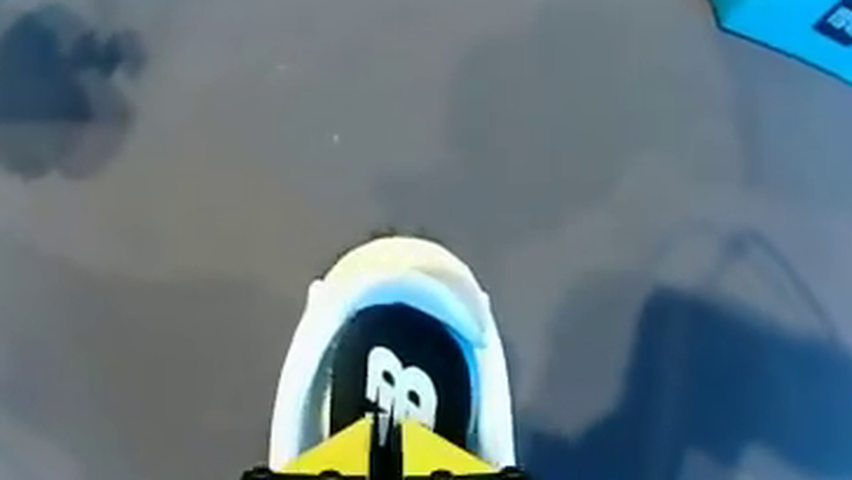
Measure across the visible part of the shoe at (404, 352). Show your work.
True span ~ 7.3 cm
Opposite edges: (289, 352), (502, 352)
Apparent span = 502 - 289 = 213 px
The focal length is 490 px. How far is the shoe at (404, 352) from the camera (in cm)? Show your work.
Distance = focal length * true span / apparent span = 490 * 7.3 / 213 = 16.8 cm
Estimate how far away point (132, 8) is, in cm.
31.0
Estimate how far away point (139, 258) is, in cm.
26.7
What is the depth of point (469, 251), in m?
0.267
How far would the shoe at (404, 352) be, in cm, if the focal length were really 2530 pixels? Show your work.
Distance = focal length * true span / apparent span = 2530 * 7.3 / 213 = 86.7 cm
